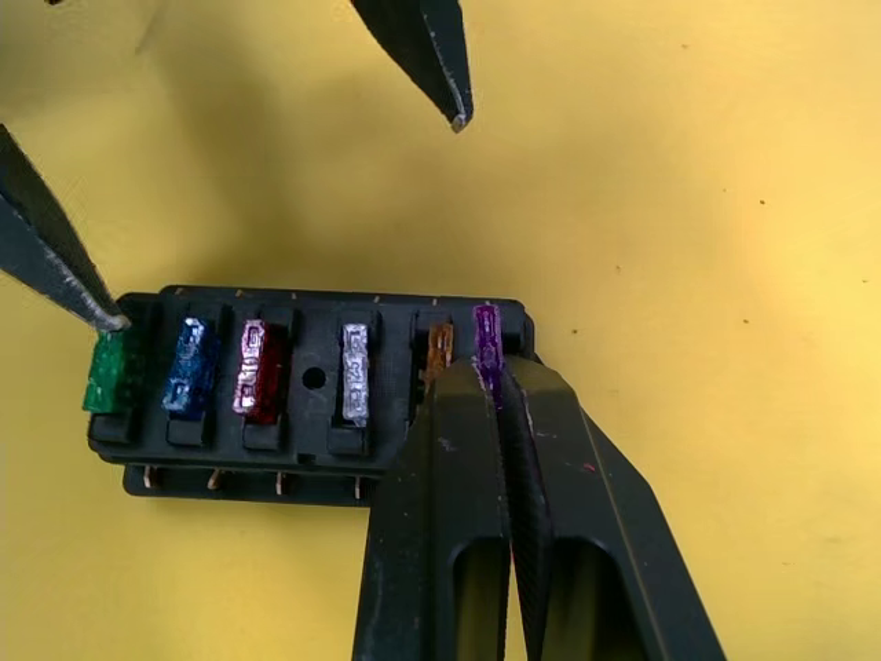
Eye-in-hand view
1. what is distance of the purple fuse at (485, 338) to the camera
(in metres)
0.101 m.
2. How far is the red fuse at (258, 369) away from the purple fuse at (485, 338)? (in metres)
0.043 m.
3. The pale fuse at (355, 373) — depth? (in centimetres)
10.3 cm.
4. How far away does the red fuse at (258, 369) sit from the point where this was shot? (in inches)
4.0 in.
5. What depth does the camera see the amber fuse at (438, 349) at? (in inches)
4.2 in.
